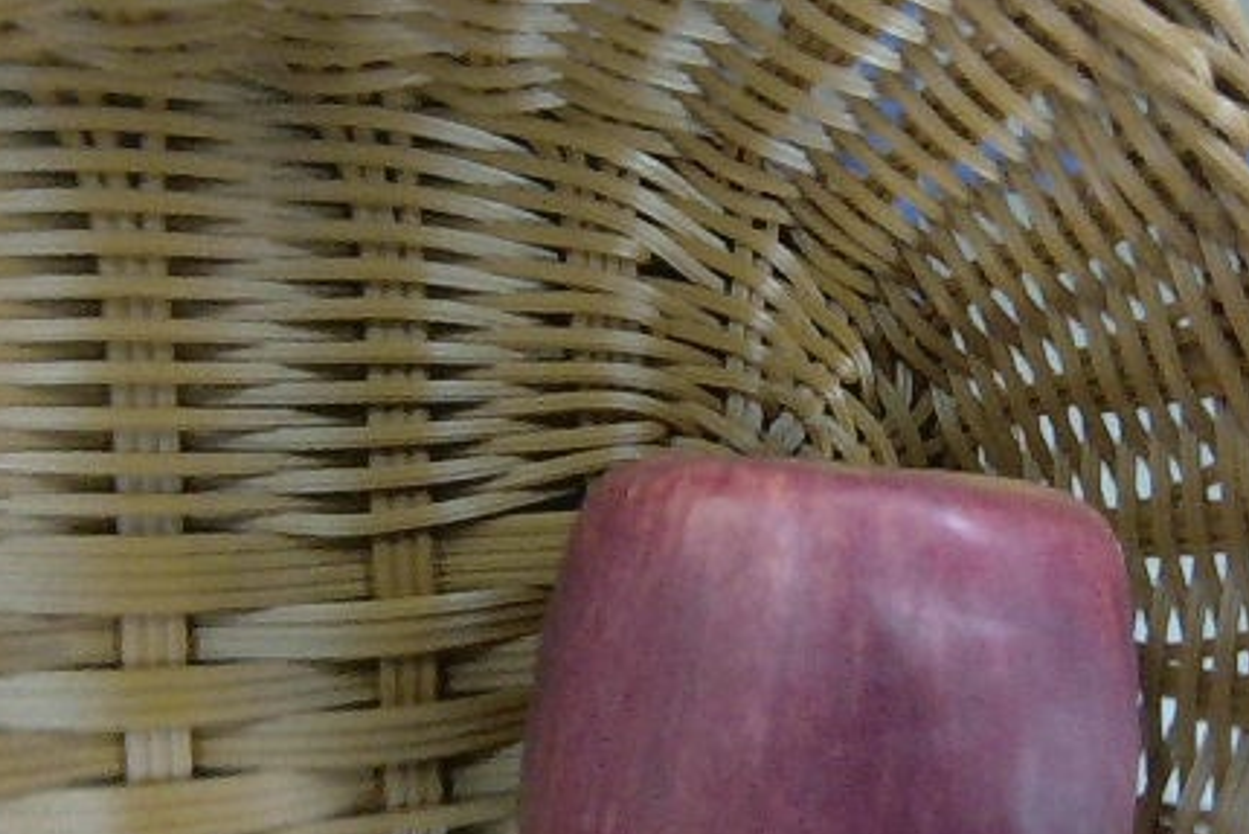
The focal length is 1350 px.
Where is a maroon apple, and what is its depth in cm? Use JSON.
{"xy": [835, 730], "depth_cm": 14.3}
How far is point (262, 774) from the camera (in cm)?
19.1
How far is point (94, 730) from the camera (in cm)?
18.5
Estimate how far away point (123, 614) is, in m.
0.184
